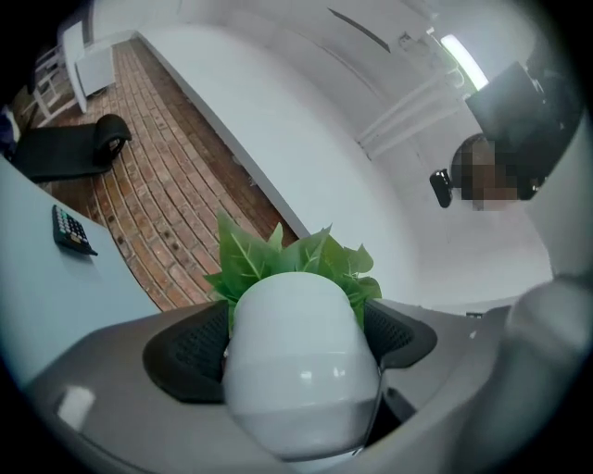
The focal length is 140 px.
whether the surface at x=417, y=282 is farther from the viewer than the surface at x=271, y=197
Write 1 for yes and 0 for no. 1
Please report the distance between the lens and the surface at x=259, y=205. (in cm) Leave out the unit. 69.1
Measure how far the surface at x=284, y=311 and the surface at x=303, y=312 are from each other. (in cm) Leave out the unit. 1.0
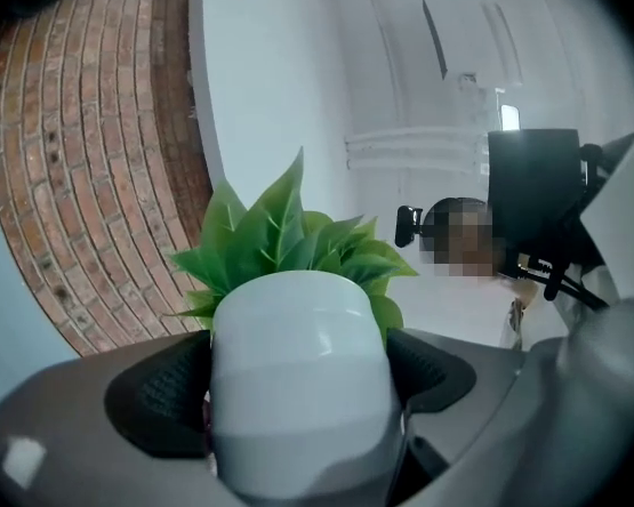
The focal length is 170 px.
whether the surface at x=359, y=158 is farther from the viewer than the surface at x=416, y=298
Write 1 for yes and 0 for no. 0
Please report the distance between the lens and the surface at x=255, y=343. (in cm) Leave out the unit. 6.0
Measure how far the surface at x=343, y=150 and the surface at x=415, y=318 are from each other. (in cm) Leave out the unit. 219.9
